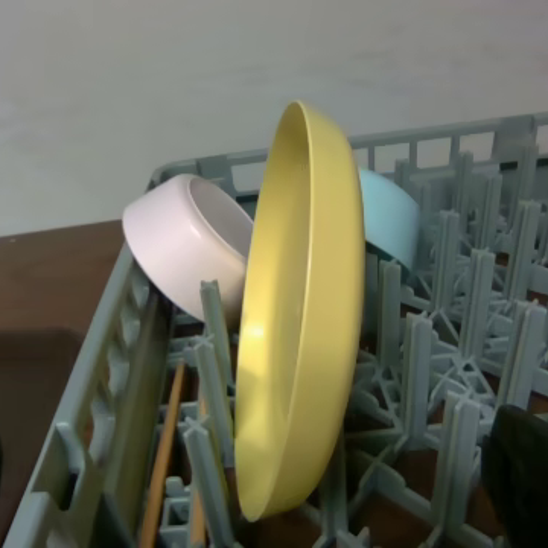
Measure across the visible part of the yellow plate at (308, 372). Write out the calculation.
Real size ~ 14.2 cm
Edge pixels: (282, 510), (321, 115)
Apparent size = sqrt((321 - 282)**2 + (510 - 115)**2) = 397 px
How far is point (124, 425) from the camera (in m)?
0.254
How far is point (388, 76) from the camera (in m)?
0.554
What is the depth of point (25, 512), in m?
0.168
